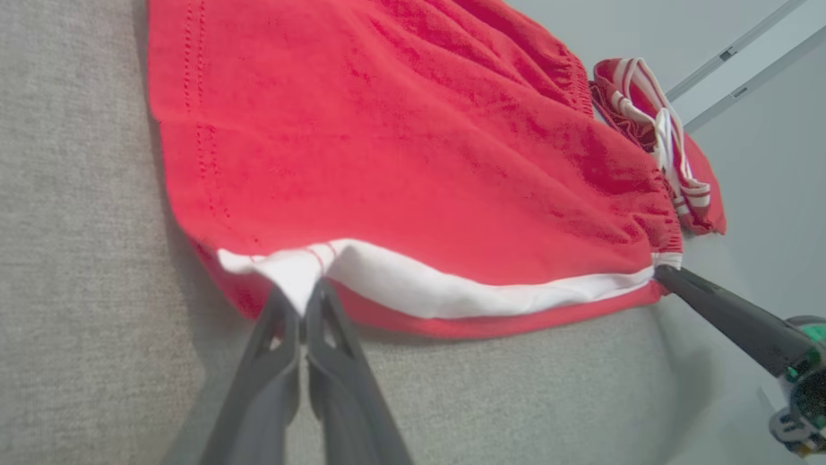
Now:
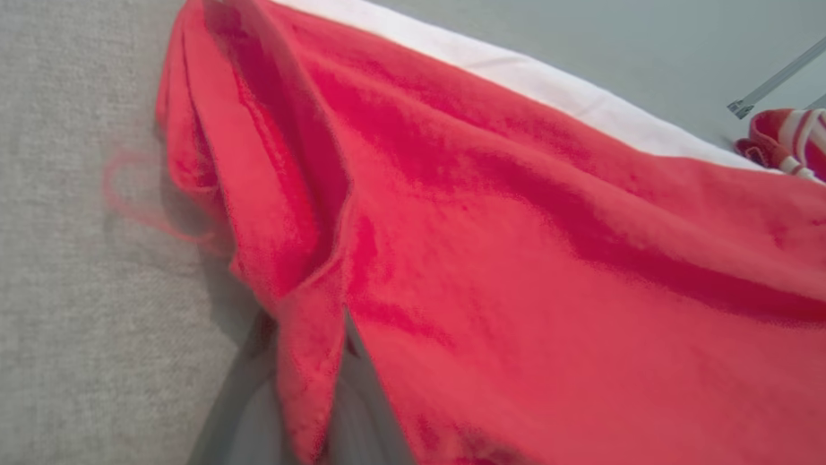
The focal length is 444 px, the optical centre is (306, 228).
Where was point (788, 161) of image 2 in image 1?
[616, 94]
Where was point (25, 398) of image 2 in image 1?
[130, 2]
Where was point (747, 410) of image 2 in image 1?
[519, 145]
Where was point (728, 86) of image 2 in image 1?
hidden
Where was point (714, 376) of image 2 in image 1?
[501, 127]
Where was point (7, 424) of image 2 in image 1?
[123, 7]
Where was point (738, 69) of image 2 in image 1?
hidden
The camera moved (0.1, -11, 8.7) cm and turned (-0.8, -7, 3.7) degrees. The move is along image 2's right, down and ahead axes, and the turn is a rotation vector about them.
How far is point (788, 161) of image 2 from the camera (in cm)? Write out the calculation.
In image 1: (616, 94)
Lens distortion: too large to triangulate
Estimated depth ≈ 29.1 cm
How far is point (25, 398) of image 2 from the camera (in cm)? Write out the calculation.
In image 1: (130, 2)
Lens distortion: small
With the camera's turn undone = (130, 2) rotated by (0.8, 7, -3.7) degrees = (175, 13)
Shift in y = 13 - 398 = -385 px
Pixels from centre = 13 - 228 = -215 px
Depth = (focal length · move down - pixels from centre · move ahead) / shift = (444 · (-11) - (-215) · 8.7) / (-385) = (-4884 - (-1870.5)) / (-385) = -3013.5 / (-385) = 7.8 cm
